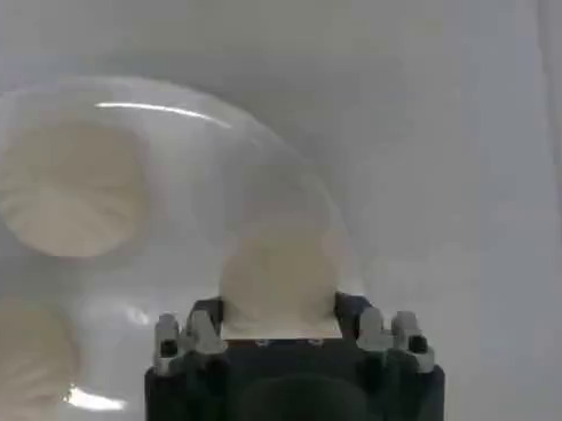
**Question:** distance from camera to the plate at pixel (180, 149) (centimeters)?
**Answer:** 23 centimeters, roughly.

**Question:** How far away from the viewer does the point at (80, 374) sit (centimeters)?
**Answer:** I'd estimate 21 centimeters.

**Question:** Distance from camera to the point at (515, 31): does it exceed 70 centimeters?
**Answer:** Nope.

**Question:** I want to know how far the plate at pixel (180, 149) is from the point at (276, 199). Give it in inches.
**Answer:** Approximately 3 inches.

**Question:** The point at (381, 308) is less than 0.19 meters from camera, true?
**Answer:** Nope.

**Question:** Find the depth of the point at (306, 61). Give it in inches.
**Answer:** Maybe 10 inches.

